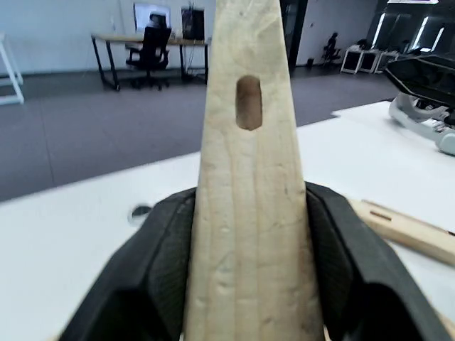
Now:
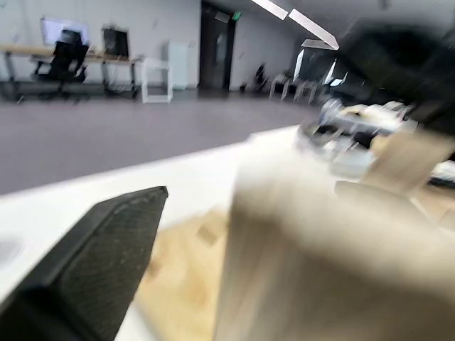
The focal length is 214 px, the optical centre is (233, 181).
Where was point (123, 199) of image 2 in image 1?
moved
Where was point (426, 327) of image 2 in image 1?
on the gripper
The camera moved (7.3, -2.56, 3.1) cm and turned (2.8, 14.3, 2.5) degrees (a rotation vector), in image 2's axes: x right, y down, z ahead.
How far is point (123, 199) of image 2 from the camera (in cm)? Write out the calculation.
Same point in image 1: it moved, so can't triangulate
Depth by eye ≈ 7.0 cm
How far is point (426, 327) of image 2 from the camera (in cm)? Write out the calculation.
Same point in image 1: it moves with the camera, so can't triangulate
Depth by eye ≈ 4.8 cm
